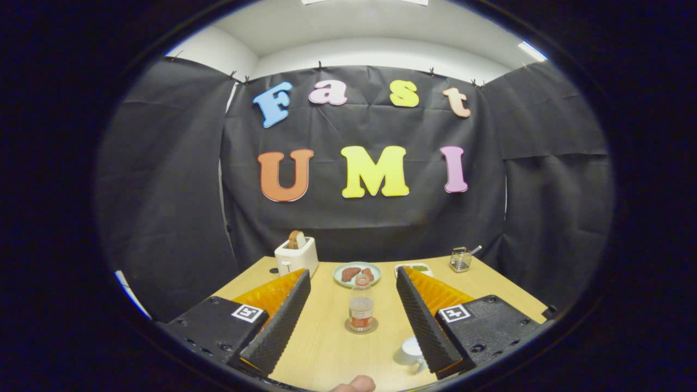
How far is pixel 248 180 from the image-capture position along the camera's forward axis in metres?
0.877

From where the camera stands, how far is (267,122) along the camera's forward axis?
0.871 m

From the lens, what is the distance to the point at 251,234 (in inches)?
36.03

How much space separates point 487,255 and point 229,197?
1.698 metres

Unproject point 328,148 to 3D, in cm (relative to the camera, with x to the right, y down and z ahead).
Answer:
(-13.4, -32.2, 88.4)

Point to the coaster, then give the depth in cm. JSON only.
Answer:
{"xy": [374, 324], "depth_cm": 37.5}

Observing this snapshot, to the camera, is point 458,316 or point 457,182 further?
point 457,182

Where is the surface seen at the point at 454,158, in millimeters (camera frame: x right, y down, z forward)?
(583, -292, 882)

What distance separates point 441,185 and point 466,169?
8.86 inches

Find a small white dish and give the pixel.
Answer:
[414,268]

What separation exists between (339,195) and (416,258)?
569 mm

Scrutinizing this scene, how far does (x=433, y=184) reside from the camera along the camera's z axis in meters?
0.882

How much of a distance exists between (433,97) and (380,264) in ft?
3.885

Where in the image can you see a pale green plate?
(356, 273)

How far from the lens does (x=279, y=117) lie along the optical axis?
87.2 cm

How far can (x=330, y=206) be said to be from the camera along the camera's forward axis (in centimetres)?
88.6

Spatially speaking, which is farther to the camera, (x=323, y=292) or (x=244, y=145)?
(x=244, y=145)

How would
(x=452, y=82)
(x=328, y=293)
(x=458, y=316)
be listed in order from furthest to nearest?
1. (x=452, y=82)
2. (x=328, y=293)
3. (x=458, y=316)

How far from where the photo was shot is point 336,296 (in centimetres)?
53.2

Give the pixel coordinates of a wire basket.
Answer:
(460,259)

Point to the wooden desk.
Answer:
[326,348]

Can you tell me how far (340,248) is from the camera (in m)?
0.888

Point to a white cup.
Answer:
[409, 351]
